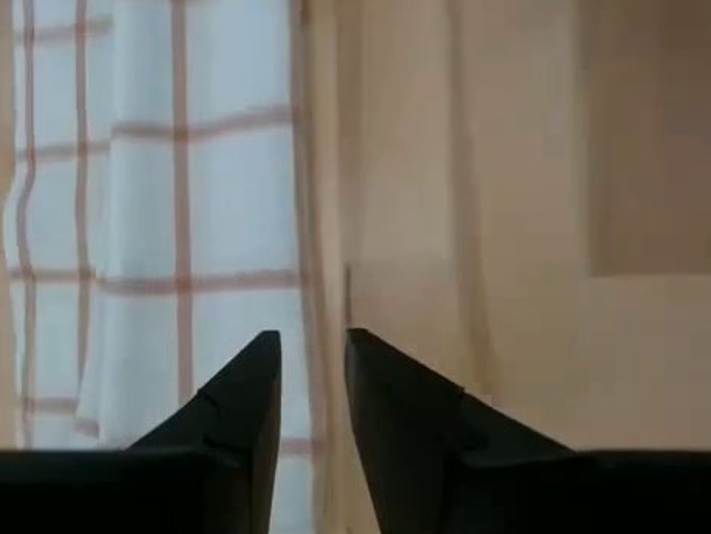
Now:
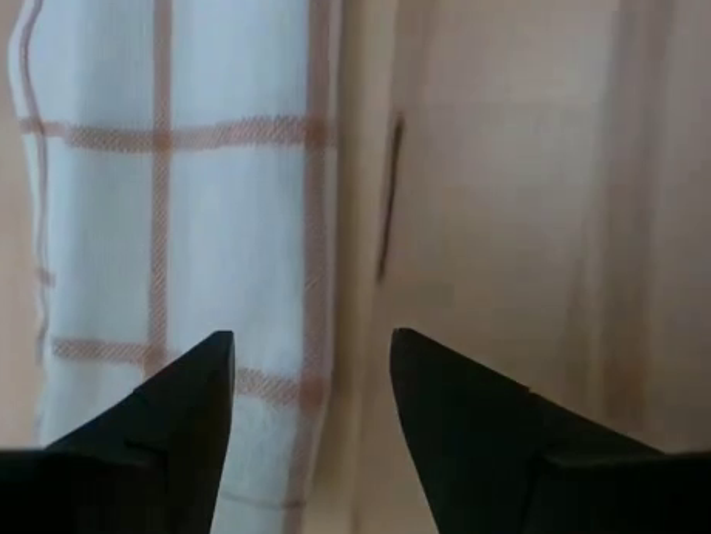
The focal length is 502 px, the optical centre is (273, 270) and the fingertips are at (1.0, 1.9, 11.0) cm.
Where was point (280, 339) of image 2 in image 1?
[298, 411]
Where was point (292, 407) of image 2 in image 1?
[308, 456]
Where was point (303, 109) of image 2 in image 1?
[295, 264]
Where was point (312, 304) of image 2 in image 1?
[313, 387]
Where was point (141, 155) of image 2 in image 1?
[168, 297]
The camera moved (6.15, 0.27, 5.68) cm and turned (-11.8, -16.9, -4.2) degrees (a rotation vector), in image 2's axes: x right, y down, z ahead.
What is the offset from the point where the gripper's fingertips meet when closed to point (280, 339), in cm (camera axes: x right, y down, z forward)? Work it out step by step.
Same point in image 1: (298, 411)
Lens distortion: small
With the camera's turn undone = (298, 411) rotated by (11.8, 16.9, 4.2) degrees = (443, 315)
Parallax in x = 443 - 280 = 163 px
Pixels from centre = 443 - 273 = 170 px
Depth = (focal length * move right - pixels from centre * move ahead) / parallax = (502 * 6.15 - 170 * 5.68) / 163 = (3087.3 - 965.6) / 163 = 2121.7 / 163 = 13.0 cm
Right of the camera = (x - centre x) * depth / focal length = (280 - 273) * 13.0 / 502 = 0.2 cm
Down from the camera = (y - centre y) * depth / focal length = (339 - 270) * 13.0 / 502 = 1.8 cm
From the fingertips = (right, down, depth) - fingertips = (0.2, 1.8, 13.0) - (1.0, 1.9, 11.0) = (-0.8, -0.1, 2.0) cm
Between the fingers? no
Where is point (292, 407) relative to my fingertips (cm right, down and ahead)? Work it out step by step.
Same point in image 1: (308, 456)
Lens distortion: small
With the camera's turn undone = (308, 456) rotated by (11.8, 16.9, 4.2) degrees = (448, 360)
Parallax in x = 448 - 292 = 156 px
Pixels from centre = 448 - 273 = 175 px
Depth = (focal length * move right - pixels from centre * move ahead) / parallax = (502 * 6.15 - 175 * 5.68) / 156 = (3087.3 - 994) / 156 = 2093.3 / 156 = 13.4 cm
Right of the camera = (x - centre x) * depth / focal length = (292 - 273) * 13.4 / 502 = 0.5 cm
Down from the camera = (y - centre y) * depth / focal length = (407 - 270) * 13.4 / 502 = 3.7 cm
From the fingertips = (right, down, depth) - fingertips = (0.5, 3.7, 13.4) - (1.0, 1.9, 11.0) = (-0.5, 1.8, 2.4) cm
Between the fingers? no
